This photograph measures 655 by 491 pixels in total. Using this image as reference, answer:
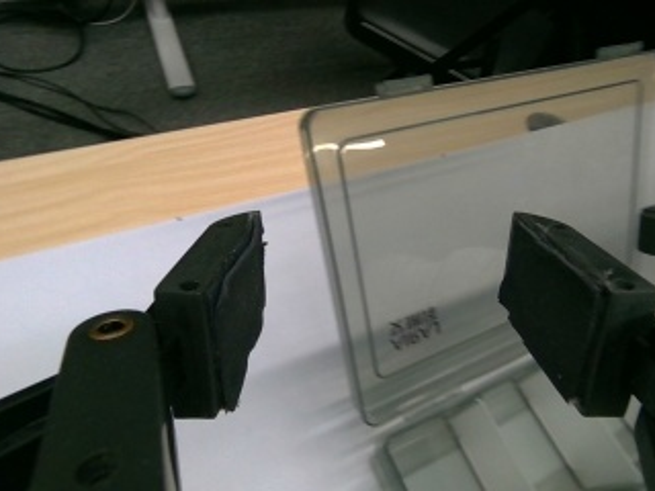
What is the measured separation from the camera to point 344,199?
0.17 meters

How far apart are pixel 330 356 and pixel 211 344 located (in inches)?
7.18

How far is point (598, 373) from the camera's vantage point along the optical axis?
6.3 centimetres

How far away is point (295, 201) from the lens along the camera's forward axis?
301mm

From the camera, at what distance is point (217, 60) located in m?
1.39

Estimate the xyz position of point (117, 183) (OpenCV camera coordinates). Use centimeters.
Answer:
(-14.5, -4.3, 31.6)

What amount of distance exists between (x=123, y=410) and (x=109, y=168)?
1.017ft

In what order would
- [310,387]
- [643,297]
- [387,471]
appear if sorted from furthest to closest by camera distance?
[310,387] → [387,471] → [643,297]

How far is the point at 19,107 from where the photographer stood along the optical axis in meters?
1.18

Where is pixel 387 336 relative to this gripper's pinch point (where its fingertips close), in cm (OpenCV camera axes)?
(0.9, 3.4, 8.2)

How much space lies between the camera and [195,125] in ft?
4.03

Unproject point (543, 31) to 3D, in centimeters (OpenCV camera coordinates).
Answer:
(45.7, -45.3, 90.3)

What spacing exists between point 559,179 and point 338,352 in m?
0.15

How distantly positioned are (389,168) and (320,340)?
0.12 meters

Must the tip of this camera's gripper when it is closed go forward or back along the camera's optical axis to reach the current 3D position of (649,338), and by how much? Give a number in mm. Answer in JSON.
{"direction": "back", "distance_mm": 51}

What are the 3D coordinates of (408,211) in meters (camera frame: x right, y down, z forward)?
(0.033, -0.014, 0.180)

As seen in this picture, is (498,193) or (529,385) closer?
(498,193)

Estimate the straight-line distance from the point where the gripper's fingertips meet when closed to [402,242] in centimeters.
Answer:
7.3

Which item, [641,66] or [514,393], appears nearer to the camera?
[641,66]

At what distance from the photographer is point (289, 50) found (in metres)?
1.47

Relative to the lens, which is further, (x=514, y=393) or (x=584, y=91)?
(x=514, y=393)

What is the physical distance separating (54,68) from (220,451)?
1.40 metres

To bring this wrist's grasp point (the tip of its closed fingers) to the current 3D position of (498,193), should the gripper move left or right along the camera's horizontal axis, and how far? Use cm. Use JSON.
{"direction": "right", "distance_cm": 6.0}

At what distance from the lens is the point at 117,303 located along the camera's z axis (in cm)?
24.6

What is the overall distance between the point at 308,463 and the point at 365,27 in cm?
85.5

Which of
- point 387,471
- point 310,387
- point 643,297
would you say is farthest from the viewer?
point 310,387

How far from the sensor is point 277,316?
253 mm
